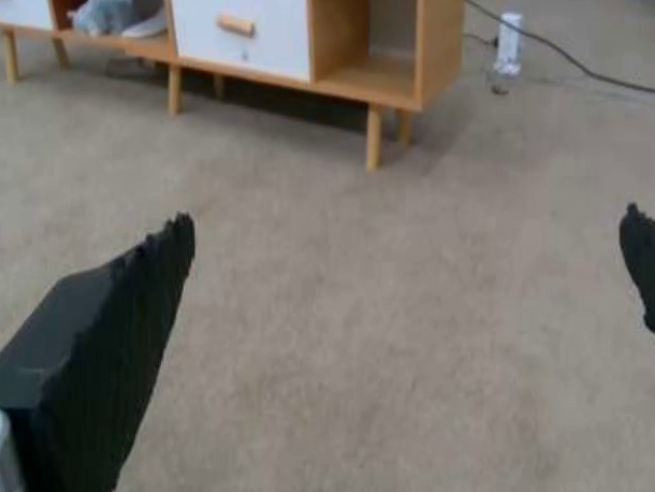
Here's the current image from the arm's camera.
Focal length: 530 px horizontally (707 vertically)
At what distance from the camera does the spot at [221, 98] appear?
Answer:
181.9 cm
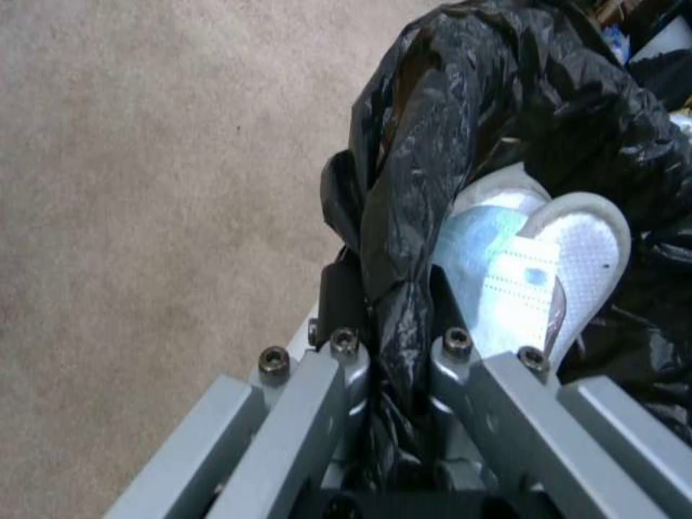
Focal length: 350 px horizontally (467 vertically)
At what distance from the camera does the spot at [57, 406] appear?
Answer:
37.2 cm
